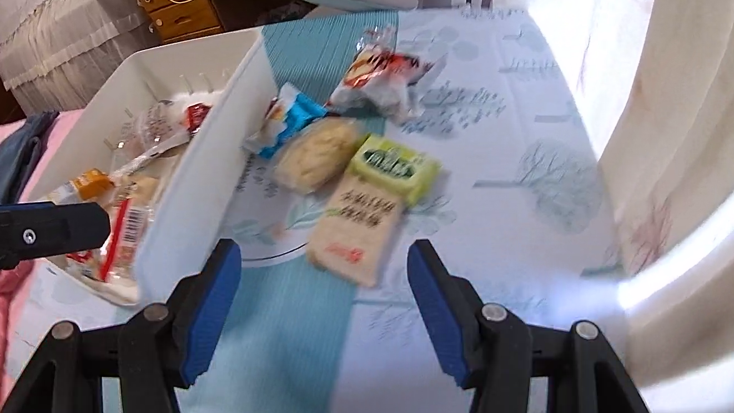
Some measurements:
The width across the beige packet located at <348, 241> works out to 0.057 m.
